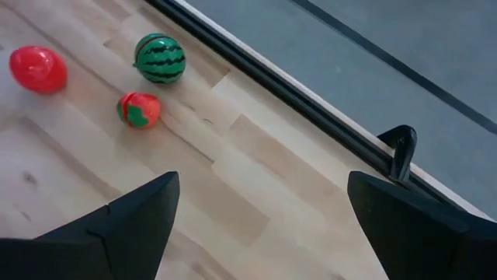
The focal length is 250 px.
- What is the depth value of the striped melon at (159, 54) in inches? Reply in plain English.
- Roughly 11.8 inches from the viewpoint.
- The striped melon at (159, 54) width in inches? Reply in plain English.
- About 2.3 inches across.
